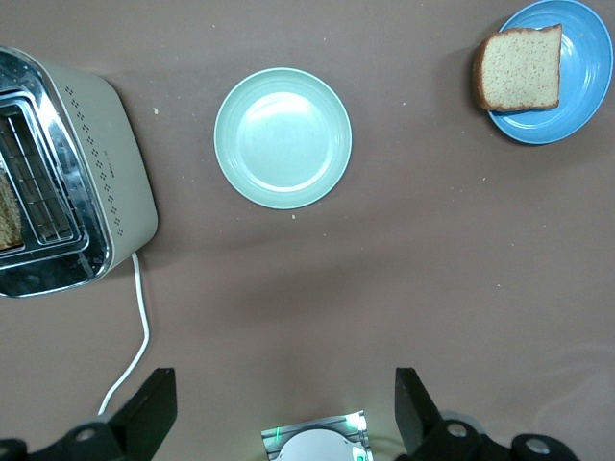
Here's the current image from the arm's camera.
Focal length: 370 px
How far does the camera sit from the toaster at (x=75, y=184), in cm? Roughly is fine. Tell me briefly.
Relative to the camera, the toaster at (x=75, y=184) sits at a depth of 38 cm.
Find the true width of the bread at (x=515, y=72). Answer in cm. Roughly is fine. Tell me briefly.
Measured across, the bread at (x=515, y=72) comes to 13 cm.
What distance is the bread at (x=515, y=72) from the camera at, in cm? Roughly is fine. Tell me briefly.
Along the camera's viewing axis, the bread at (x=515, y=72) is 52 cm out.
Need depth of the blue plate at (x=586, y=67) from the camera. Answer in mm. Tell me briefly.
The blue plate at (x=586, y=67) lies at roughly 555 mm from the camera.
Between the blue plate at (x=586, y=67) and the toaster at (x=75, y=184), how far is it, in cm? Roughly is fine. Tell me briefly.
The straight-line distance between the toaster at (x=75, y=184) and the blue plate at (x=586, y=67) is 71 cm.
